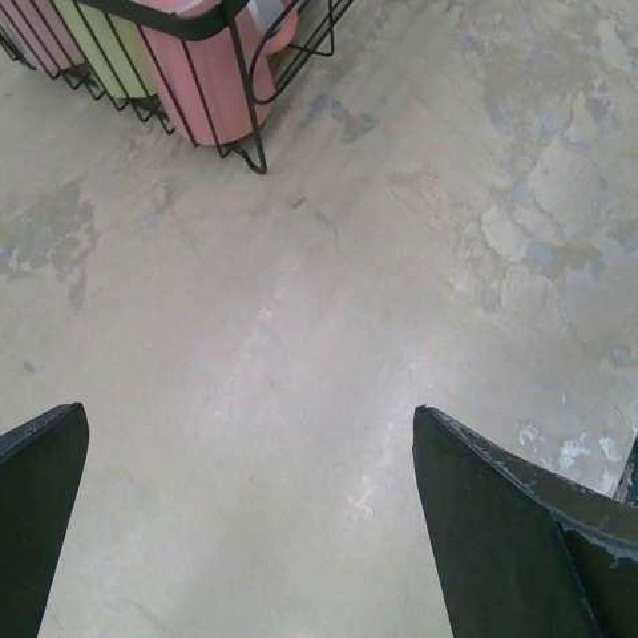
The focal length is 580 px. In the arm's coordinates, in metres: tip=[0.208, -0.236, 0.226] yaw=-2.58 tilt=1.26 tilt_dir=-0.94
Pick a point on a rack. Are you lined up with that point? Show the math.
Rack: at (176, 65)
Going straight down, the gripper lands at: (337, 506)
Error right in the picture ≈ -0.076 m
Error up in the picture ≈ 0.247 m
Picture right, in the arm's axes = (cos(yaw), sin(yaw)) = (cos(-2.58), sin(-2.58)) = (-0.846, -0.533)
Picture up, in the arm's axes = (-sin(yaw), cos(yaw)) = (0.533, -0.846)
Move = error right × picture right + error up × picture up = -0.076 × (-0.846, -0.533) + 0.247 × (0.533, -0.846) = (0.196, -0.168) m
New position = tip + move = (0.208, -0.236) + (0.196, -0.168) = (0.404, -0.404) m
Distance to move = √(0.196² + (-0.168)²) = 0.258 m
Lined up (within 0.02 m)? 0.258 ≥ 0.02, so no
